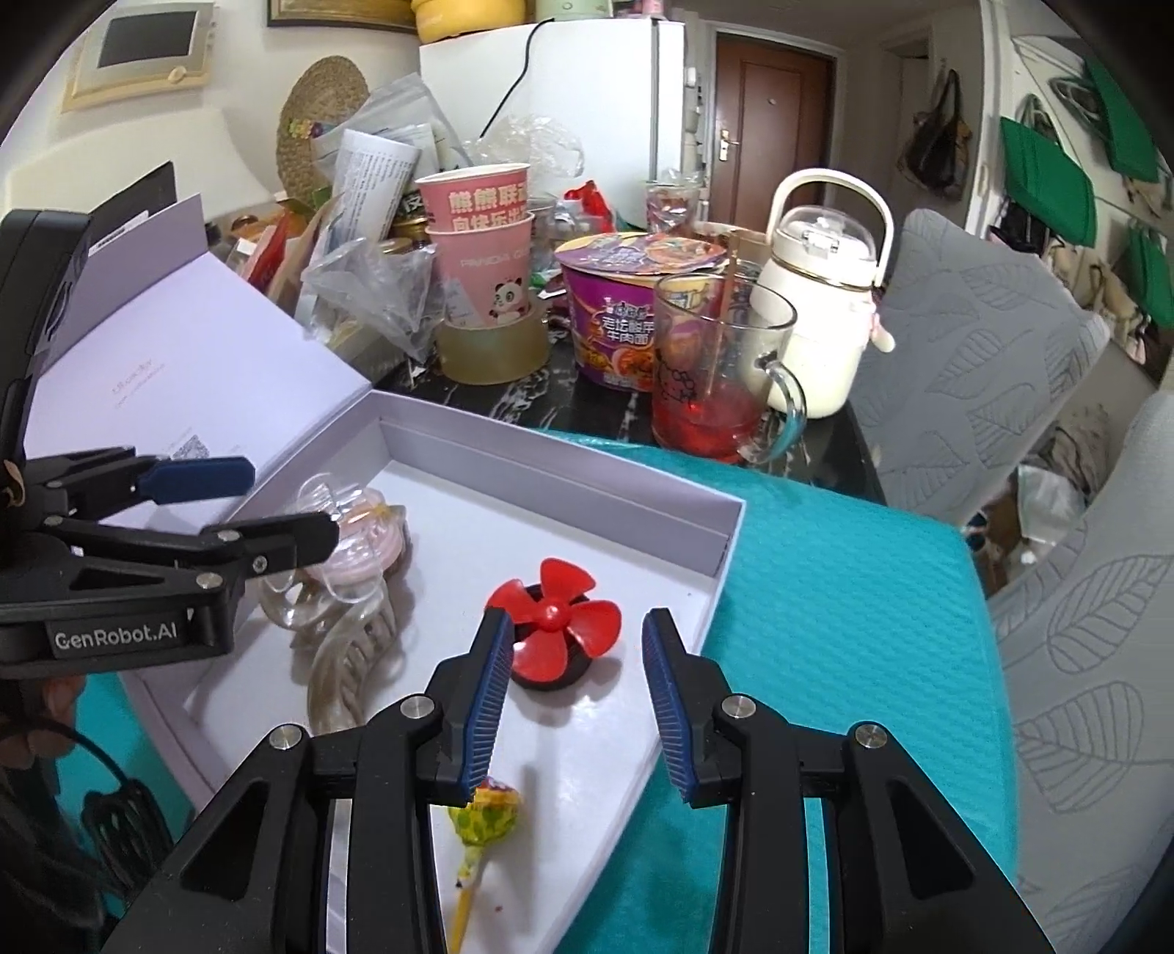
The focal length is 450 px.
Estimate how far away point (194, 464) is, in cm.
14.1
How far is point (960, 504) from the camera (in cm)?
36.7
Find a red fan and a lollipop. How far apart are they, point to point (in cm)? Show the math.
Red fan: pixel (555, 624), depth ≈ 16.9 cm
Lollipop: pixel (481, 815), depth ≈ 12.4 cm
Offset in the image plane ≈ 6.4 cm
Depth offset = 16.9 - 12.4 = 4.5 cm
Straight-line distance = √(offset in the image plane² + depth offset²) = √(6.4² + 4.5²) = 7.8 cm
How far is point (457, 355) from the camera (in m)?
0.35
